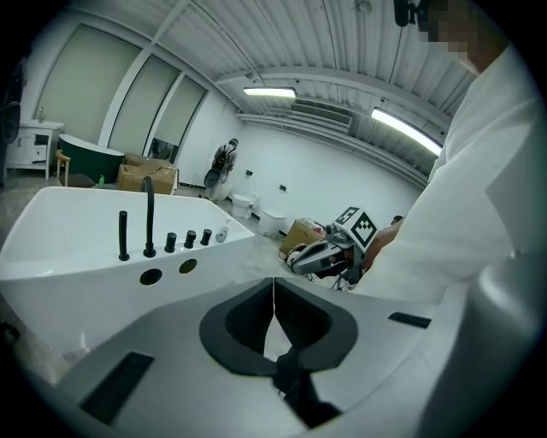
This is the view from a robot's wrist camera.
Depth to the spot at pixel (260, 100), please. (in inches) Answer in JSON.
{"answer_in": 101.2}
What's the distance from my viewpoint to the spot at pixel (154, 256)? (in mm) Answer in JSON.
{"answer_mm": 405}
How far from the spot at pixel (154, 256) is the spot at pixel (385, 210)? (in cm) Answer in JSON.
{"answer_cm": 337.2}
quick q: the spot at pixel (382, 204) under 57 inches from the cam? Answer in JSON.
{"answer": false}
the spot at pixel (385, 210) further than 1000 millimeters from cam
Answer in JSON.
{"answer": true}
